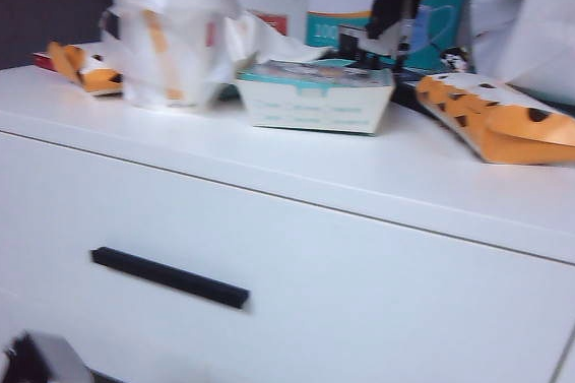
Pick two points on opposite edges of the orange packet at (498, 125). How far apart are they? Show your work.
Real span ≈ 15.5 cm
Edges: (417, 85), (574, 162)
Span in the image = √((574 - 417)² + (162 - 85)²) = 175 px
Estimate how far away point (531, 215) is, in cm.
27.5
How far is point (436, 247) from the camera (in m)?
0.291
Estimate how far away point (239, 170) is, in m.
0.323
